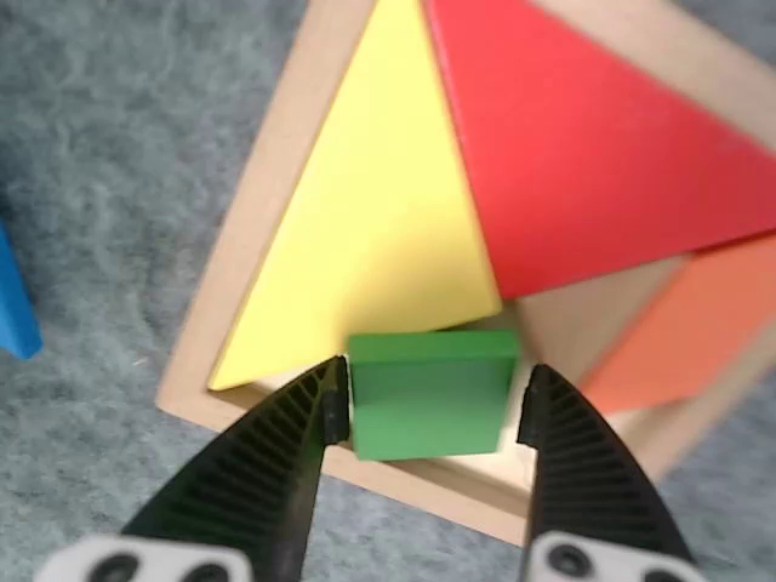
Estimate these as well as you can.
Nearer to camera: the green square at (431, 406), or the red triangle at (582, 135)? the red triangle
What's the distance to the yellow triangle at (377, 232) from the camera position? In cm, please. 11.8 centimeters
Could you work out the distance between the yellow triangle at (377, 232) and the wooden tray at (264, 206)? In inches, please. 1.0 inches
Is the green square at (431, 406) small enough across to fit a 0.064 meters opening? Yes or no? yes
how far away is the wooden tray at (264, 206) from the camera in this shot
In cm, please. 11.4 centimeters
